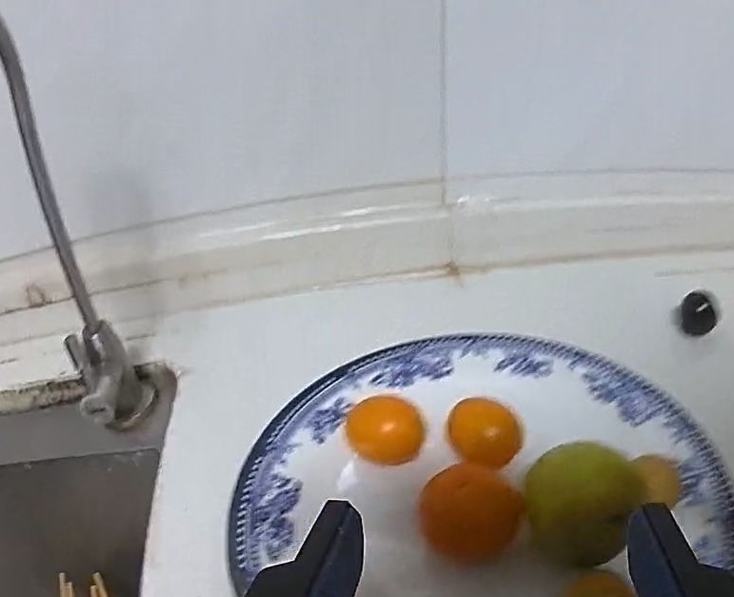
1. Need depth of the spot at (295, 313) from the camera. Give it in inches. Answer in JSON.
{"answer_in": 15.1}
2. Find the distance between the spot at (59, 139) and the spot at (295, 313). Give it in inches. Answer in JSON.
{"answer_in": 8.0}
3. distance camera the spot at (54, 572)
Give it in inches. Answer in JSON.
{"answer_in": 14.7}
4. Seen from the camera, which is farther off, the spot at (644, 420) or the spot at (523, 143)? Answer in JSON.
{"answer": "spot at (523, 143)"}
